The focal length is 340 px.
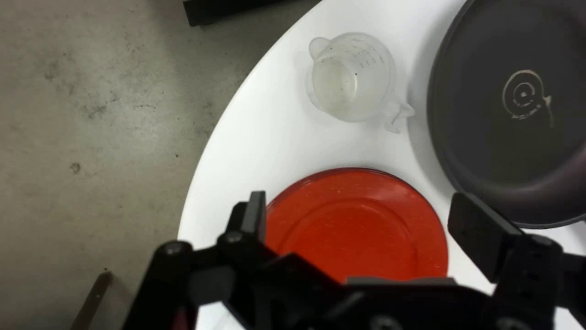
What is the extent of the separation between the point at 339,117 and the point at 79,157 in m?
1.022

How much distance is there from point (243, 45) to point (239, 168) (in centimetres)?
80.4

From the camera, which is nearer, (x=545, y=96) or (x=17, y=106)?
(x=545, y=96)

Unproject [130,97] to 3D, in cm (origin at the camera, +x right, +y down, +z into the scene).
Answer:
(-52.5, -21.8, 108.4)

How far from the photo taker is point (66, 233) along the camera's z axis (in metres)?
1.131

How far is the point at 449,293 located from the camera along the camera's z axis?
0.308 ft

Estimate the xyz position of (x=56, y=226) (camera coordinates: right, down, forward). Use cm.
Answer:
(-78.8, 20.3, 112.3)

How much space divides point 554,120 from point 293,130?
340mm

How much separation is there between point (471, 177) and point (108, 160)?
1078 mm

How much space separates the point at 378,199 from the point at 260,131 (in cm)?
16.4

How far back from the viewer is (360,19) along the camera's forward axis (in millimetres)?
387

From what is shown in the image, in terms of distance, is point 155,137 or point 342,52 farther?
point 155,137

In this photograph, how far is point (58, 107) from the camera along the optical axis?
1.062 m

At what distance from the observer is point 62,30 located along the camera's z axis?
3.369 ft

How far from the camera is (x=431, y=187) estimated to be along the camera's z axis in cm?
43.3

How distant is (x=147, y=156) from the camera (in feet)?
3.678

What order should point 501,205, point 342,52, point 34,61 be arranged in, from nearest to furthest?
point 342,52, point 501,205, point 34,61

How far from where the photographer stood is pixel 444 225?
1.456ft

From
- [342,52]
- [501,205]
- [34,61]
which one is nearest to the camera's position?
[342,52]

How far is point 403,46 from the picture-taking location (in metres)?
0.398

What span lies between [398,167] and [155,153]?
916mm

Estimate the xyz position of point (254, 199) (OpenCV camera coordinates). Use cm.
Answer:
(-1.7, 1.5, 14.8)
